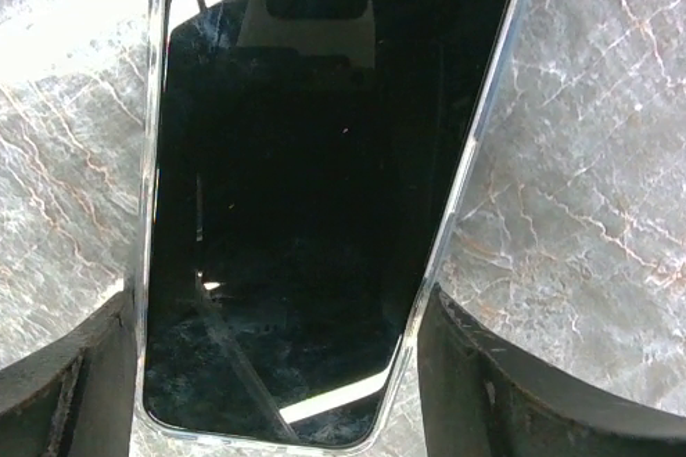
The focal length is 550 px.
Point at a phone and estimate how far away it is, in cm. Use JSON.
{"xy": [331, 35], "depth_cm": 11.6}
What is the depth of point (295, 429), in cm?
16.3
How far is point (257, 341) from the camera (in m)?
0.148
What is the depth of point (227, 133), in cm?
12.4
